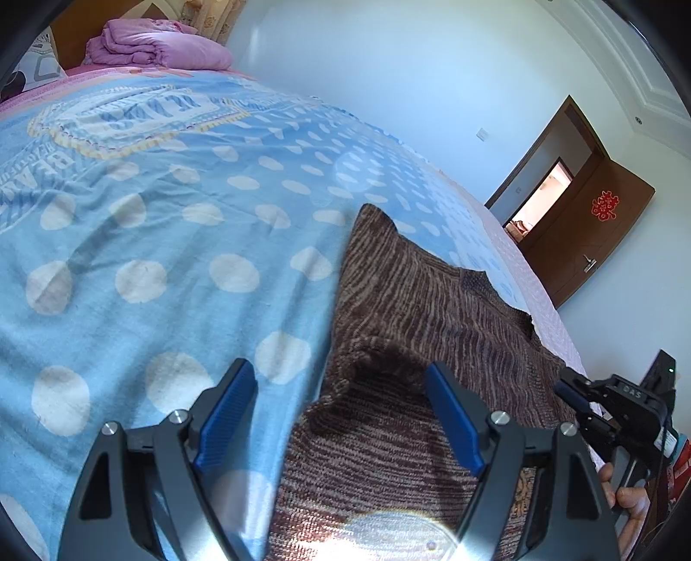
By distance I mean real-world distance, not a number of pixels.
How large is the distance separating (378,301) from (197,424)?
12.6cm

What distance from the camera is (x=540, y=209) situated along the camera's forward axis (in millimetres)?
3314

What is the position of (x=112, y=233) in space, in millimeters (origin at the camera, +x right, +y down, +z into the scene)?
(-129, -35, 109)

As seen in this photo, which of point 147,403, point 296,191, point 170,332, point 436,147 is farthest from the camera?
point 436,147

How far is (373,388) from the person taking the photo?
12.6cm

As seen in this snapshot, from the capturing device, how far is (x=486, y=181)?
1.92m

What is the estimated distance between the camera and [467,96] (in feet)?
4.85

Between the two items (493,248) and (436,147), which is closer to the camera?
(493,248)

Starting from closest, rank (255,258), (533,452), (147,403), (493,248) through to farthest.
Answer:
(533,452), (147,403), (255,258), (493,248)

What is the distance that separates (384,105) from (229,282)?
2.14 meters

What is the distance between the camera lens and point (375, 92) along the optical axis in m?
1.59

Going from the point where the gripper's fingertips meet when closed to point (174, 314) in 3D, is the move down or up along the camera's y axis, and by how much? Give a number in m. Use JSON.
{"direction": "up", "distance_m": 0.025}

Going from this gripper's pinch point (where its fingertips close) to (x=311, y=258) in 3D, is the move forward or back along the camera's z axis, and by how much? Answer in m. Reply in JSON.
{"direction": "forward", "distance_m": 0.056}

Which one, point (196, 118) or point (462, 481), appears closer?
point (462, 481)

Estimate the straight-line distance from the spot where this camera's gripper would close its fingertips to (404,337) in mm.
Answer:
49

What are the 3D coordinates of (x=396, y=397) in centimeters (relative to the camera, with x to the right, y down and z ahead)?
(3.1, 5.4, 12.9)

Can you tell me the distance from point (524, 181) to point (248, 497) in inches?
186.84

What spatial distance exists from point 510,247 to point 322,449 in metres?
0.87

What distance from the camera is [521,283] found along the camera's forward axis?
49.4 cm

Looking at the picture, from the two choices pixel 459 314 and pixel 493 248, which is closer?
pixel 459 314

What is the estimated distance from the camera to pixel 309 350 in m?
0.14

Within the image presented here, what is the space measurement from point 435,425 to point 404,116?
219.3 centimetres

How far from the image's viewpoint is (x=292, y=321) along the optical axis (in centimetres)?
14.3

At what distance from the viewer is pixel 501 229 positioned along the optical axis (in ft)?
2.99

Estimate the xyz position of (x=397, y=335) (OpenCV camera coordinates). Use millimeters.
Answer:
(36, 24, 153)

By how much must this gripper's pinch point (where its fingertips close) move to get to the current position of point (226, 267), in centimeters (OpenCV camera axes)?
(-6.4, -5.0, 1.4)

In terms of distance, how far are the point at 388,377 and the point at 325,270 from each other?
0.09 meters
